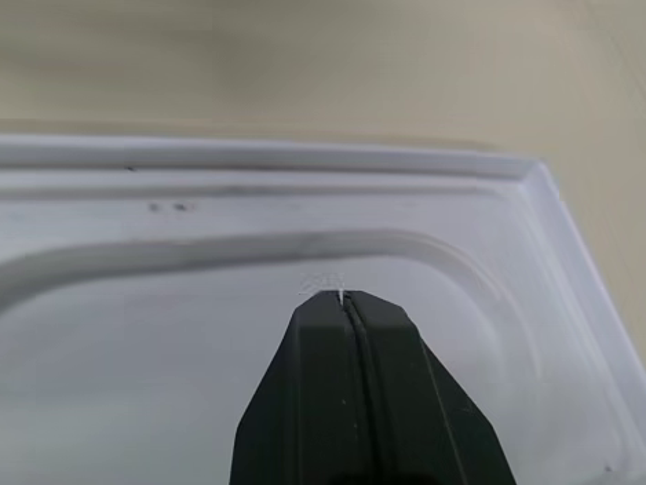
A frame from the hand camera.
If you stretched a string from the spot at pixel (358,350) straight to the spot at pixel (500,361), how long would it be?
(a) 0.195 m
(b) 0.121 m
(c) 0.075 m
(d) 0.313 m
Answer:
c
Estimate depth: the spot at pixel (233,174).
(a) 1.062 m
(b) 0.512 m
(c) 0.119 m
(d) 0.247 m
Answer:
c
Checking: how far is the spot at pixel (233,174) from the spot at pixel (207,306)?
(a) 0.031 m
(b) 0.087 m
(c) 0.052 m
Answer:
a
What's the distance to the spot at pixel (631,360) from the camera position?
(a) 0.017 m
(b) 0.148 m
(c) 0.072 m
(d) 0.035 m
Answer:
b
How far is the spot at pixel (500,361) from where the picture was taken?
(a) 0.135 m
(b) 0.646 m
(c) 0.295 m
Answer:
a
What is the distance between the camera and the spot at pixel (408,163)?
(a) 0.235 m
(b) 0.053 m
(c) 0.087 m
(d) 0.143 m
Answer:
d
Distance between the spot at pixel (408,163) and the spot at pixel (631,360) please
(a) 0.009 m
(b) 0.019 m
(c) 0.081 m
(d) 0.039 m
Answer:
c
